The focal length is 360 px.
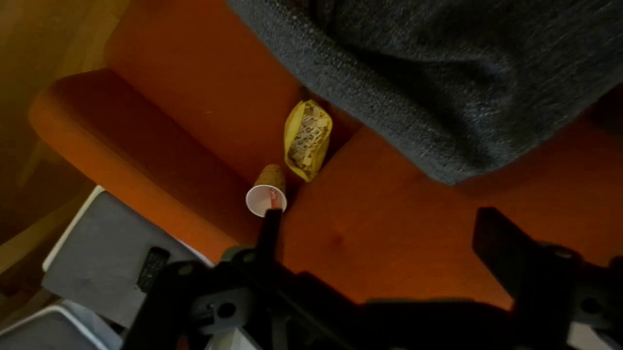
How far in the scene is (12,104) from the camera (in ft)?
4.625

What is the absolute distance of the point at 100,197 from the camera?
92.6 cm

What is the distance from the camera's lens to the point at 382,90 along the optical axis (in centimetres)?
31.3

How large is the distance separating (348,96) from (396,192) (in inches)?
11.78

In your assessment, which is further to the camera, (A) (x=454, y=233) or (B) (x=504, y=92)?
(A) (x=454, y=233)

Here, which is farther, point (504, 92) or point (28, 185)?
point (28, 185)

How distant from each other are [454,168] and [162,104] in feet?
2.225

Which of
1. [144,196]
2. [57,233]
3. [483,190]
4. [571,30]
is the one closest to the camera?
[571,30]

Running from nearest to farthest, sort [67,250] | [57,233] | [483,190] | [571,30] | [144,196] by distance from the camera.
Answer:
[571,30], [483,190], [144,196], [67,250], [57,233]

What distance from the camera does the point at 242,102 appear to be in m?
0.791

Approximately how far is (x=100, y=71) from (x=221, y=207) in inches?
15.01

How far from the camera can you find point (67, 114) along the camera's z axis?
626 millimetres

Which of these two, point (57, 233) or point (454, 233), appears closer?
point (454, 233)

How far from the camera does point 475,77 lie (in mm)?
311

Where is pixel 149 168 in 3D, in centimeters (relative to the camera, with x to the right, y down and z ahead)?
(-31.4, -1.5, 68.1)

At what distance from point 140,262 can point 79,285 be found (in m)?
0.233

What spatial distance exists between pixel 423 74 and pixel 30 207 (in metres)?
1.928

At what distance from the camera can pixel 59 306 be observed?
115.7cm

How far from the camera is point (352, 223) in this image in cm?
62.9

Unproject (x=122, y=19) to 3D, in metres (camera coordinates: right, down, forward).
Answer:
(-0.406, -0.335, 0.756)

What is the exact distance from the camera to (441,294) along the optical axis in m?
0.494

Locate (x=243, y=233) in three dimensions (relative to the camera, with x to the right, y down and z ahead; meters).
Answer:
(-0.154, 0.121, 0.770)

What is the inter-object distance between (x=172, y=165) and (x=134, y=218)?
30.9cm
